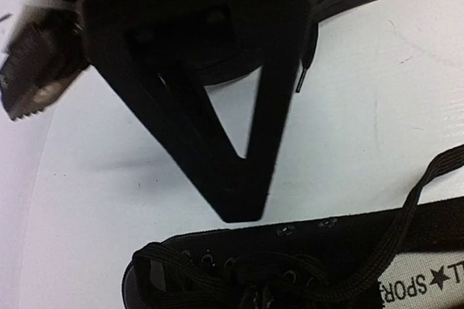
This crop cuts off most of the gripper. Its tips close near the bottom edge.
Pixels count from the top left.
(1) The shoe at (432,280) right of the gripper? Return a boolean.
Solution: True
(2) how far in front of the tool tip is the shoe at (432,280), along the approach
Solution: 1.0 cm.
